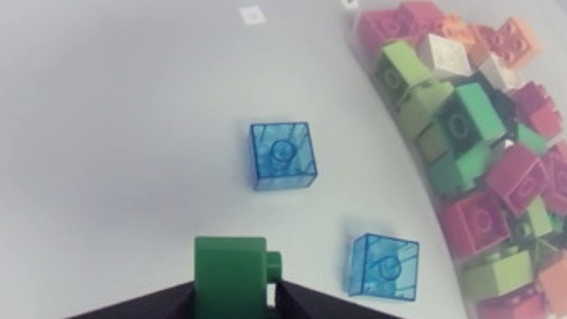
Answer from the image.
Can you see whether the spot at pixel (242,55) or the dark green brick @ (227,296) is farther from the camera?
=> spot at pixel (242,55)
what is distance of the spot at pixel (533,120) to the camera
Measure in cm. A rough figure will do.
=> 13
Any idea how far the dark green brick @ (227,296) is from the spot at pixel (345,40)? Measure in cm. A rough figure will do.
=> 22
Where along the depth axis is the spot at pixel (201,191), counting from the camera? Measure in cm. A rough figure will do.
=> 20
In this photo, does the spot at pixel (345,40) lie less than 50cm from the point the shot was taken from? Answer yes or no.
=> Yes
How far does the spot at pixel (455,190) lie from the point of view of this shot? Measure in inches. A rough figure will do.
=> 8
